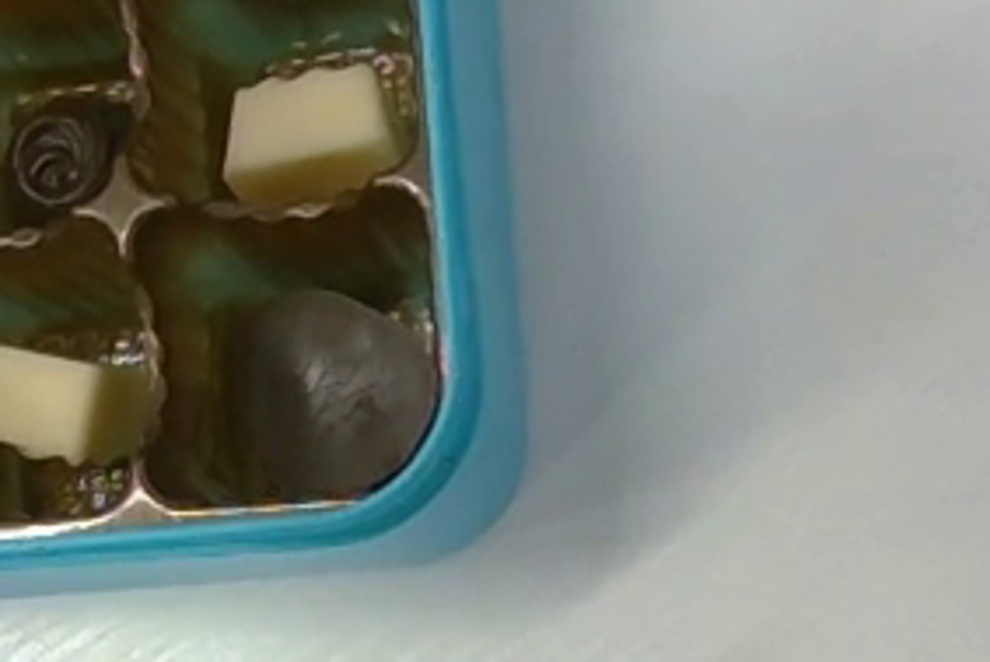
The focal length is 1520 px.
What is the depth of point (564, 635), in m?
0.247
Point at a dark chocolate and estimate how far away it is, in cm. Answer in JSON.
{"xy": [334, 380], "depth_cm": 23.3}
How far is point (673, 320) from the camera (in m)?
0.248
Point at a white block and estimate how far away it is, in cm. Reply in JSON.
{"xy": [313, 134], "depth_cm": 22.7}
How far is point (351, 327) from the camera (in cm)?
23.3
